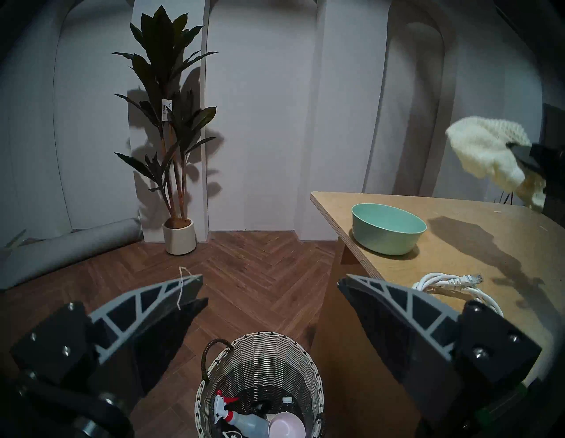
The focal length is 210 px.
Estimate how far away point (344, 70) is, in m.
1.395
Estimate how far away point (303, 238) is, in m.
1.878
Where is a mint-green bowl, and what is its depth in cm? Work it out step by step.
Location: (379, 236)
Opposite edges: (352, 220), (418, 238)
Size in pixels = sqrt((418 - 352)^2 + (238 - 220)^2) = 68 px
Real size ≈ 9.8 cm
Distance from the camera = focal length * real size / size in pixels = 210 * 9.8 / 68 = 30.3 cm
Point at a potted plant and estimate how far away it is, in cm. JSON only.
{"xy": [163, 38], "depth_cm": 92.3}
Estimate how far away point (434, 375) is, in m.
0.054
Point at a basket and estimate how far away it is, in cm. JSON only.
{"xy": [263, 365], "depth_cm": 65.0}
